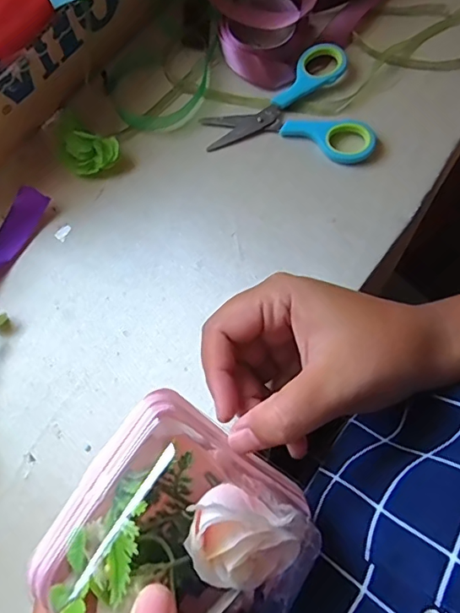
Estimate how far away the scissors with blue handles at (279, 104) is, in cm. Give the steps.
Endpoints: (201, 124), (366, 124)
Actual size ≈ 11.5 cm
Apparent size = 366 - 201 = 165 px
Focal length ≈ 500 px
Depth = focal length × actual size / apparent size = 500 × 11.5 / 165 = 34.8 cm
